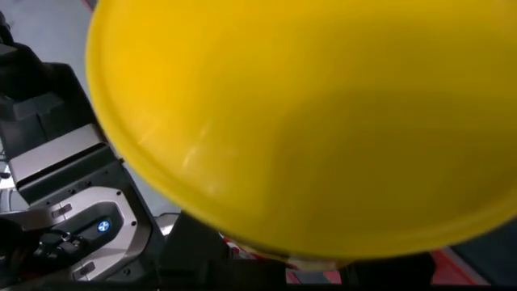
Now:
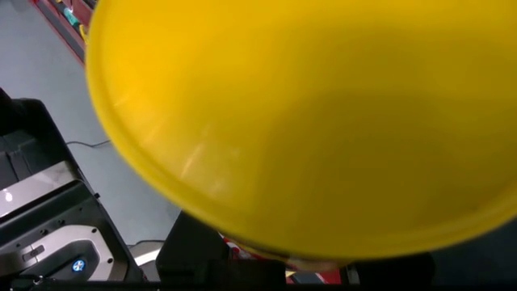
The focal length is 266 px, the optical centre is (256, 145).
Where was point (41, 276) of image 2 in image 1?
[69, 233]
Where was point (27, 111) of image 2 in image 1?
[56, 75]
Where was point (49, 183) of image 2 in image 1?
[77, 145]
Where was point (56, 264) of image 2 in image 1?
[82, 223]
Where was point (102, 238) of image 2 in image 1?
[126, 201]
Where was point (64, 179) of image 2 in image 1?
[90, 142]
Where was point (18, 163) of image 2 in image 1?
[48, 124]
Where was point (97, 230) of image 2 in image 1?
[121, 193]
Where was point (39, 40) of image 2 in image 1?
[70, 17]
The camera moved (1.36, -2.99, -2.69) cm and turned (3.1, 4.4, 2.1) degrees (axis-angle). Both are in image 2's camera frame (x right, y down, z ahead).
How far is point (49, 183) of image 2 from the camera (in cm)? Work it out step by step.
Same point in image 1: (77, 145)
Lens distortion: small
Without the rotation = (77, 145) rotated by (-3.1, -4.4, -2.1) degrees = (46, 167)
Parallax in y = 167 - 183 = -16 px
Pixels from centre = 167 - 145 = 22 px
Depth = (focal length × move down - pixels from centre × move ahead) / parallax = (266 × (-2.99) - 22 × (-2.69)) / (-16) = (-795.34 - (-59.18)) / (-16) = -736.16 / (-16) = 46.0 cm
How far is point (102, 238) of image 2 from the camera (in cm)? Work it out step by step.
Same point in image 1: (126, 201)
Lens distortion: small
Without the rotation = (126, 201) rotated by (-3.1, -4.4, -2.1) degrees = (100, 224)
Parallax in y = 224 - 238 = -14 px
Pixels from centre = 224 - 145 = 79 px
Depth = (focal length × move down - pixels from centre × move ahead) / parallax = (266 × (-2.99) - 79 × (-2.69)) / (-14) = (-795.34 - (-212.51)) / (-14) = -582.83 / (-14) = 41.6 cm
